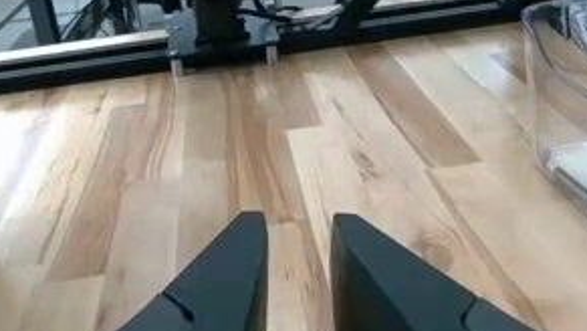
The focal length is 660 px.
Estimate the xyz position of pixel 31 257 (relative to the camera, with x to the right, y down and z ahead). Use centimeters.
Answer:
(-17.2, 6.0, 41.9)

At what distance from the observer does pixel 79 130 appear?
601 mm

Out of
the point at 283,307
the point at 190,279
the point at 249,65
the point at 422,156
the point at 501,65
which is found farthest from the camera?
the point at 249,65

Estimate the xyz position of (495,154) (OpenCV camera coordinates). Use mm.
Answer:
(145, -9, 485)

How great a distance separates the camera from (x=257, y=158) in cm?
51.7

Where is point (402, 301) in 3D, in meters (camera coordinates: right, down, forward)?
(0.012, 0.016, 0.077)

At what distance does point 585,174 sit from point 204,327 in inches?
17.12

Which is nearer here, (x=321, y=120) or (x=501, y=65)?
(x=321, y=120)

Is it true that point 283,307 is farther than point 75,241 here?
No

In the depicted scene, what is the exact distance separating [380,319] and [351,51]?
0.656m

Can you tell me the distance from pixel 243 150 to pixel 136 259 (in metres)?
0.152

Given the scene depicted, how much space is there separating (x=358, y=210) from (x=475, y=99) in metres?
0.202

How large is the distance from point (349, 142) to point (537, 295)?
213mm

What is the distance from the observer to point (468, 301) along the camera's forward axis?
78 millimetres

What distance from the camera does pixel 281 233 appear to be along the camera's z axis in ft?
1.383

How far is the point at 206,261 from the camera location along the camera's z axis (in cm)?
8.6

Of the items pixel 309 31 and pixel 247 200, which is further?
pixel 309 31

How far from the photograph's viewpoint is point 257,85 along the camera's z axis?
0.658 m

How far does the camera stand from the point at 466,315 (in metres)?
0.074

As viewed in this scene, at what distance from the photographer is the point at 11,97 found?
694 mm

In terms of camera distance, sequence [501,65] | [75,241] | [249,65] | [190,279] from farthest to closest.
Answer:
[249,65] > [501,65] > [75,241] > [190,279]

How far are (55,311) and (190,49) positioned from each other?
40.3cm

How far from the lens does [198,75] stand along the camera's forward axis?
2.297ft
